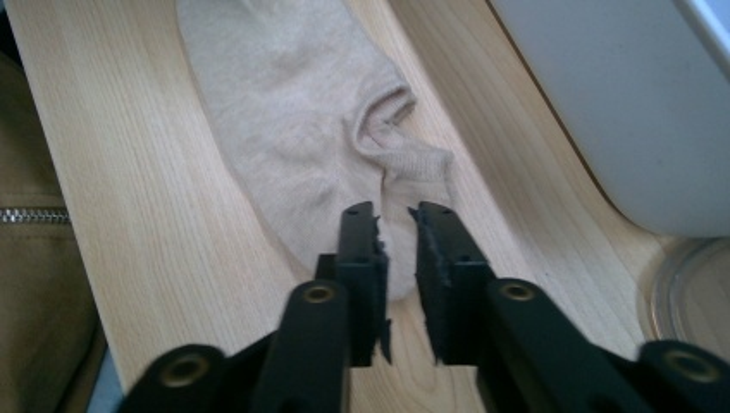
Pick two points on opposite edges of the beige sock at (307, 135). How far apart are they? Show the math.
Actual size ≈ 9.0 cm
Edge pixels: (240, 181), (400, 74)
Apparent size = sqrt((400 - 240)^2 + (181 - 74)^2) = 192 px
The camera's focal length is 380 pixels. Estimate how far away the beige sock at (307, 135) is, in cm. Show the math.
Distance = focal length * actual size / apparent size = 380 * 9.0 / 192 = 17.8 cm
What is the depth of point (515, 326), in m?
0.06
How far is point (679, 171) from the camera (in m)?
0.12
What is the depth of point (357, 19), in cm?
18.4
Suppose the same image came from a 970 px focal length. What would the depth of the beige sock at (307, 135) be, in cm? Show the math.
Distance = focal length * actual size / apparent size = 970 * 9.0 / 192 = 45.5 cm
